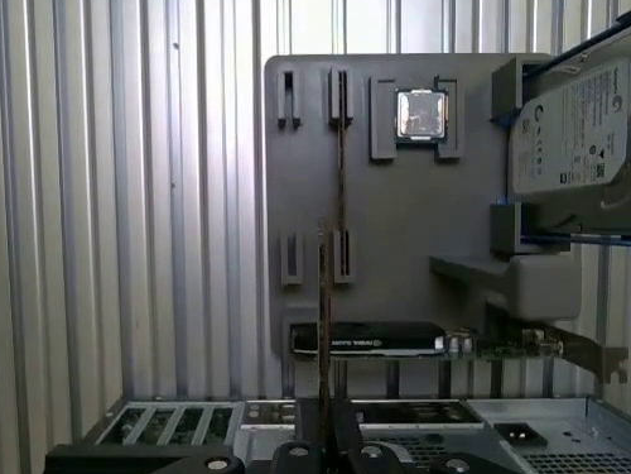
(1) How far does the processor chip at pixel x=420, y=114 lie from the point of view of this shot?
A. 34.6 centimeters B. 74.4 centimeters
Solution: A
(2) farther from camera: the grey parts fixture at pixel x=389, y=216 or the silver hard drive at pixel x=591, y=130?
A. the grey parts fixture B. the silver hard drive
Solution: A
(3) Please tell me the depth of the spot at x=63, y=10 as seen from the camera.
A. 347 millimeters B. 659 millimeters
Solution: A
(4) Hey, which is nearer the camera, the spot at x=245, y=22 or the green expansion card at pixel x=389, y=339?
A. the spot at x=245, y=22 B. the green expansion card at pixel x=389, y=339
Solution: B
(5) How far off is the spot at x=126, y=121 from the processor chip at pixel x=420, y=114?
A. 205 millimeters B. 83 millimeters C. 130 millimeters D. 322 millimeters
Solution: A
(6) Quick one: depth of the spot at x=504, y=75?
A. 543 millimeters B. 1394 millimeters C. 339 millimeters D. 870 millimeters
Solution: C
